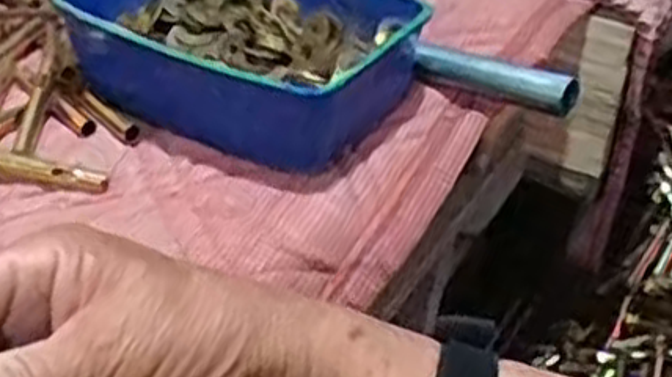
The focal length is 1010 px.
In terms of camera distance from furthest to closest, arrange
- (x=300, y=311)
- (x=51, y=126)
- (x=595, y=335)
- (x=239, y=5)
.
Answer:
(x=595, y=335)
(x=239, y=5)
(x=51, y=126)
(x=300, y=311)

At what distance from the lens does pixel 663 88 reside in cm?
112.0

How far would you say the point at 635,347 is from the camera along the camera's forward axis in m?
1.039

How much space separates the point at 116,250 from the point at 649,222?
853 mm

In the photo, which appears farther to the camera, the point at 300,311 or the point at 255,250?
the point at 255,250

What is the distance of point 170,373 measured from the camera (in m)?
0.325

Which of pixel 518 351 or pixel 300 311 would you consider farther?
pixel 518 351

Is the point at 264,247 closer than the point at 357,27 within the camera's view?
Yes

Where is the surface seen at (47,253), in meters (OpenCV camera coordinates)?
(-0.096, 0.022, 0.333)

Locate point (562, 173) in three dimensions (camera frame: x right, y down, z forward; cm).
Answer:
(19.9, -1.3, 89.2)

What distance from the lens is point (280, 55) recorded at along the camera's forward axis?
0.635 m

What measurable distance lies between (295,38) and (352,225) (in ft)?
0.503

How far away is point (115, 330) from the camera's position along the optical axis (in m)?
0.319

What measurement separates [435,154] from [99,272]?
31.3 centimetres

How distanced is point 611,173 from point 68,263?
0.654 metres

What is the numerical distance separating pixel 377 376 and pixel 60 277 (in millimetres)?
113

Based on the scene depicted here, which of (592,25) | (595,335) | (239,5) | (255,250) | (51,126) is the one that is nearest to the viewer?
(255,250)

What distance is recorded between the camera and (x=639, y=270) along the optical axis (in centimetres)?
102.9

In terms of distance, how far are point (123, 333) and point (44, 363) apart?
0.085 feet

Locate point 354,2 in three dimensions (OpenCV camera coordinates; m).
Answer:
(0.012, -0.119, 0.646)

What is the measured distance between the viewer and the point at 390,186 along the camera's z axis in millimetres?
583

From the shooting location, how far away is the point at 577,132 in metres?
0.869

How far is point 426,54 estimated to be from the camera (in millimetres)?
636
